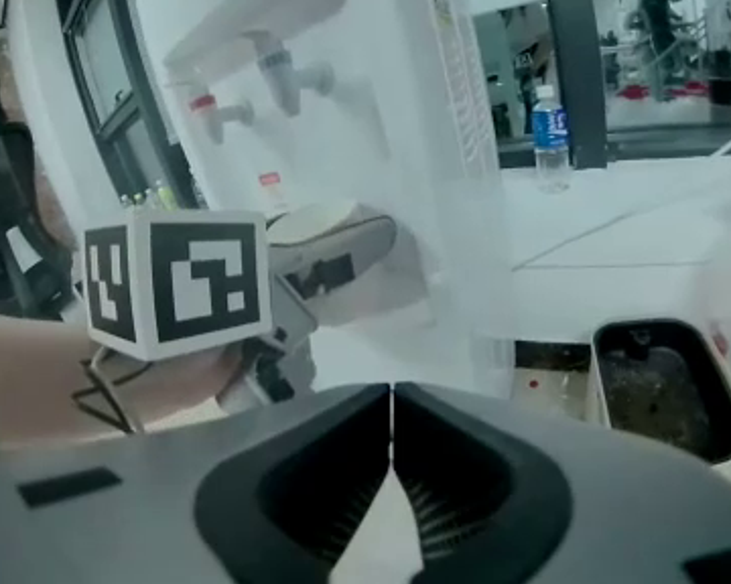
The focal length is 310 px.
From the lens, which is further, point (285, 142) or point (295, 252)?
point (285, 142)

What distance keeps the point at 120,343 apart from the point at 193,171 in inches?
10.78

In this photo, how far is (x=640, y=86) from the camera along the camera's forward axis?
0.510m

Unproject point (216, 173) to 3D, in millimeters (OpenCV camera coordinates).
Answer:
(-174, -130, 319)

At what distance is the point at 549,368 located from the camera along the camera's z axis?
60.2 cm

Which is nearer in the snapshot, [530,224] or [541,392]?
[530,224]

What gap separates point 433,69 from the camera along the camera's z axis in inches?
7.23

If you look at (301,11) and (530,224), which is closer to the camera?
(301,11)

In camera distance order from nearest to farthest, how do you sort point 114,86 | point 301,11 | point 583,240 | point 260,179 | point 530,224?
1. point 301,11
2. point 260,179
3. point 583,240
4. point 530,224
5. point 114,86

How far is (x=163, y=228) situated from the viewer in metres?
0.110

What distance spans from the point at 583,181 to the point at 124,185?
247.2 cm

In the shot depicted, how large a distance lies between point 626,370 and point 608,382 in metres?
0.039

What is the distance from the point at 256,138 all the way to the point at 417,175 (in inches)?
7.42

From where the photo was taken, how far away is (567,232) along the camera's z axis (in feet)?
1.457

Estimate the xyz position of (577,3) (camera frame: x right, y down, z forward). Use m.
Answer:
(0.412, -0.544, 0.350)

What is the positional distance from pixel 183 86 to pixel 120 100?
170.1cm

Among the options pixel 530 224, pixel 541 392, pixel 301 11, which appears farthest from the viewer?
pixel 541 392

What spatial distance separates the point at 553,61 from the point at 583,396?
772mm

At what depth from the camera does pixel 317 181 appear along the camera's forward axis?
0.278 meters

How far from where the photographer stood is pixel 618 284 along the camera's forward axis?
1.406 ft

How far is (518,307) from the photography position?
21.69 inches

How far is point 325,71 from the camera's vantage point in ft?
0.671

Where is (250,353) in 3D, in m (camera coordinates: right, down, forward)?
(-0.069, 0.039, 0.185)
